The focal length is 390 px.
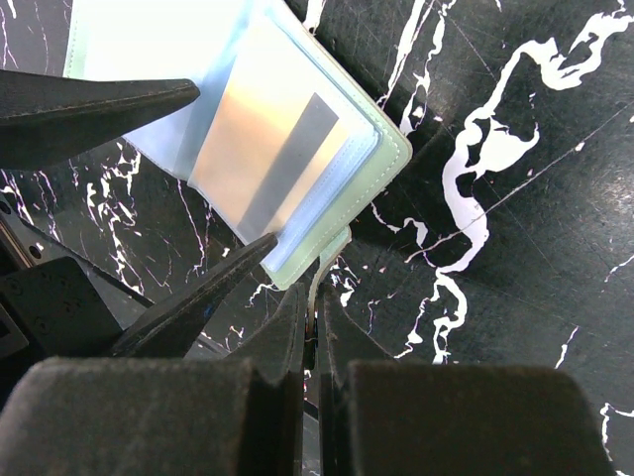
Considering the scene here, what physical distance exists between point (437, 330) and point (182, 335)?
113 mm

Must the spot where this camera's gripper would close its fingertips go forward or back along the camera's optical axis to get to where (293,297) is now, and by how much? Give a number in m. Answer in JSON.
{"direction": "back", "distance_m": 0.021}

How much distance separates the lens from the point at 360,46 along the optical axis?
0.442ft

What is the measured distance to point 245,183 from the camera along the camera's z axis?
17.4 cm

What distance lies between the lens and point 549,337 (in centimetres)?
15.4

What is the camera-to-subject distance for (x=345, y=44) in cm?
13.7

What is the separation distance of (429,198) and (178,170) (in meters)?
0.123

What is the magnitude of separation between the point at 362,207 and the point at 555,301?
0.267ft

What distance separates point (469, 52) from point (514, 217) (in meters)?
0.058

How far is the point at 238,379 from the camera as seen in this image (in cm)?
3.3

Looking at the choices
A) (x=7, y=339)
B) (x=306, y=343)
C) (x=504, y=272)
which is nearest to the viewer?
(x=306, y=343)

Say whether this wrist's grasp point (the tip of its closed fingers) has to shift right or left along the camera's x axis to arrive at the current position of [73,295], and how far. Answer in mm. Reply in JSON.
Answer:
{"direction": "left", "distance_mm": 92}

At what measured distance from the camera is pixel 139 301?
0.315 metres

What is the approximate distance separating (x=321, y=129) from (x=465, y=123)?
49 mm

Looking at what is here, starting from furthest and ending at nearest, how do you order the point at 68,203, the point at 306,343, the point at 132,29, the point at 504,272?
the point at 68,203 > the point at 132,29 > the point at 504,272 > the point at 306,343

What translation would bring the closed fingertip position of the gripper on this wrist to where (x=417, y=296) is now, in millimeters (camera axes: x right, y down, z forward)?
(47, 5, 26)

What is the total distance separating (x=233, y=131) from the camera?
6.52 inches

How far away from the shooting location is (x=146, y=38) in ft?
0.553

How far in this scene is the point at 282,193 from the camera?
6.42 inches

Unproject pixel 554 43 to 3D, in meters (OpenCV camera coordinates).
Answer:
(0.067, -0.056, 0.109)

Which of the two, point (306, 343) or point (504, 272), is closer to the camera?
point (306, 343)

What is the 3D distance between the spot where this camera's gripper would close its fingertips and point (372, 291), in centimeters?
4.7

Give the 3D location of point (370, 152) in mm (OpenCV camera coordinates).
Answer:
(18, -30, 132)

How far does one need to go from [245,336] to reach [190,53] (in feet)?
0.568

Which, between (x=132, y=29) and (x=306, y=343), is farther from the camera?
(x=132, y=29)

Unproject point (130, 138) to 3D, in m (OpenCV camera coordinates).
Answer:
(-0.099, -0.055, 0.203)
